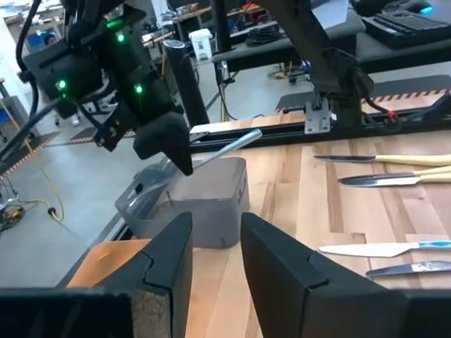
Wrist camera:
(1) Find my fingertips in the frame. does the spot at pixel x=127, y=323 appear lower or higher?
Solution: lower
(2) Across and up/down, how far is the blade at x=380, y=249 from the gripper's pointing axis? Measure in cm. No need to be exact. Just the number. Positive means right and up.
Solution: 22, -16
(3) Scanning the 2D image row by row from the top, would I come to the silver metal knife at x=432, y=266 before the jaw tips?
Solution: nope
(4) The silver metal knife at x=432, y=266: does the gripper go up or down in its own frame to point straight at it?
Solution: down
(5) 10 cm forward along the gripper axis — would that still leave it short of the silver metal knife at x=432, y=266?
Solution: yep
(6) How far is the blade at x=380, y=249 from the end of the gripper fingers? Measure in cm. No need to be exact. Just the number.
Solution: 36
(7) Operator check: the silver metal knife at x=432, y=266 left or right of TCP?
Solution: right
